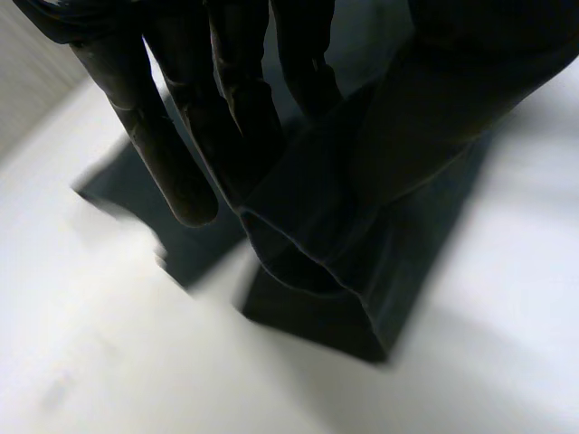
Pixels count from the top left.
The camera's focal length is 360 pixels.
Q: Could you check which is nearer to the camera, the spot at (63,87) or the spot at (0,330)?
A: the spot at (0,330)
Q: what is distance between the spot at (10,123) and the spot at (0,330)
A: approx. 505 millimeters
Q: Kindly provide the distance between the spot at (33,75) and the spot at (32,61).
A: approx. 25 millimeters
